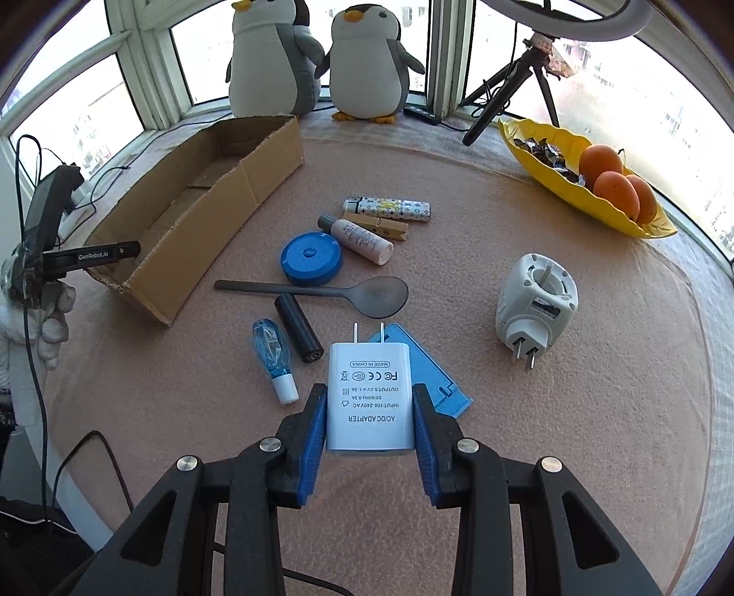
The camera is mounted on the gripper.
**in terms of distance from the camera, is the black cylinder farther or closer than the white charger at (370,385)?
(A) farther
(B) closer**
(A)

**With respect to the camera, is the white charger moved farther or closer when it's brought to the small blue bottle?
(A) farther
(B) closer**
(A)

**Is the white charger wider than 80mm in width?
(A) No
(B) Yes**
(A)

